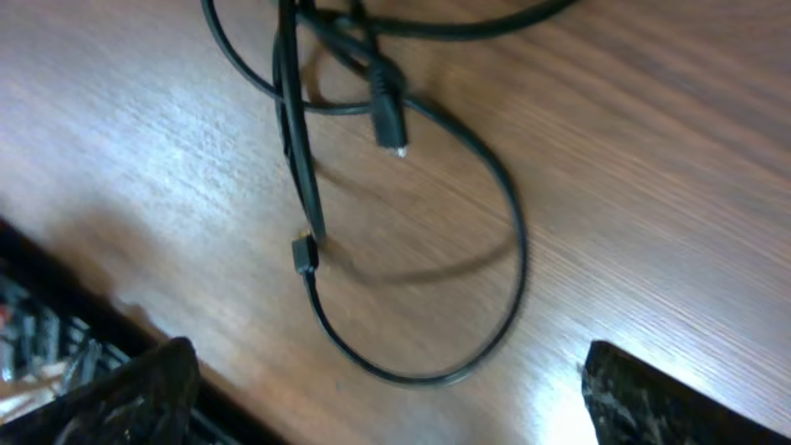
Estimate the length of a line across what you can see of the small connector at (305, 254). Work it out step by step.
Actual size ~ 2.2 cm
Opposite edges: (303, 237), (308, 272)
Size in pixels = sqrt((308 - 303)**2 + (272 - 237)**2) = 35 px
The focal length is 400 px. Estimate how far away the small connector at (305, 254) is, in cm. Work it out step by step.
Depth = focal length * actual size / size in pixels = 400 * 2.2 / 35 = 25.1 cm
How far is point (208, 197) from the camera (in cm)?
27.4
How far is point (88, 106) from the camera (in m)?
0.291
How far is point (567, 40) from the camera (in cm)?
17.3
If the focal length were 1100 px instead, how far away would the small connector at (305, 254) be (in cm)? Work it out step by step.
Depth = focal length * actual size / size in pixels = 1100 * 2.2 / 35 = 69.1 cm
